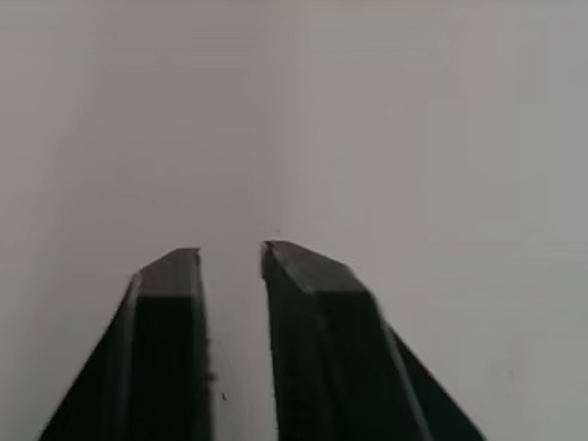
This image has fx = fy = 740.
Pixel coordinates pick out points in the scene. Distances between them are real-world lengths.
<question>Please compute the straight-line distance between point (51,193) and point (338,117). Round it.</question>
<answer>That's roughly 6 cm.</answer>
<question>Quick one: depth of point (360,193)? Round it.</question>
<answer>13 cm from the camera.</answer>
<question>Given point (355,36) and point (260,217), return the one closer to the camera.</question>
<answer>That would be point (260,217).</answer>
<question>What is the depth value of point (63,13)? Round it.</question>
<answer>The camera is 15 cm from point (63,13).</answer>
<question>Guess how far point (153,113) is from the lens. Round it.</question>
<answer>I'd say 14 cm.</answer>
